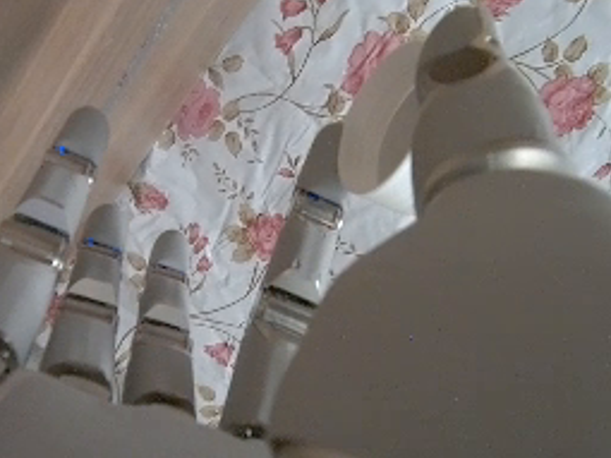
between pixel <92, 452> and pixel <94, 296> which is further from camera pixel <94, 296>
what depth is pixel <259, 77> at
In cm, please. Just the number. 57.1
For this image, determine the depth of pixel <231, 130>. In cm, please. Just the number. 58.7
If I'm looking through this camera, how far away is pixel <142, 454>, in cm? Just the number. 6.9
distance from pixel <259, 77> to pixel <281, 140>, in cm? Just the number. 6.4
